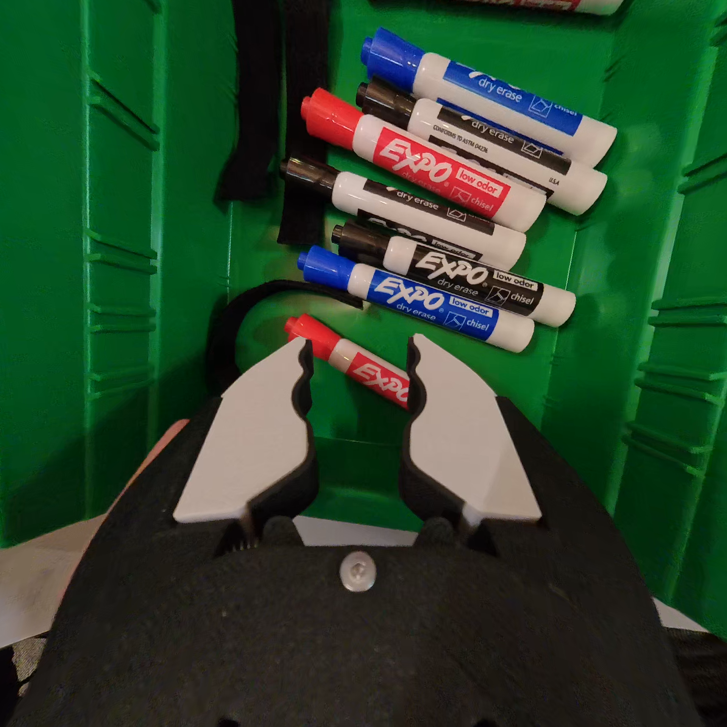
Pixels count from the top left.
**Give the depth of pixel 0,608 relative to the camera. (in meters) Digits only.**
0.278

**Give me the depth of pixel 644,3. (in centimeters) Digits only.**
12.9

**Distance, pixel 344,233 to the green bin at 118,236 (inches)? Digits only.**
3.5

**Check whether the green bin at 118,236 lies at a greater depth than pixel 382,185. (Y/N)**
N

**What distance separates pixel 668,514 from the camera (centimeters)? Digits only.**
10.2

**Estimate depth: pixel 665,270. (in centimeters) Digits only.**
11.1

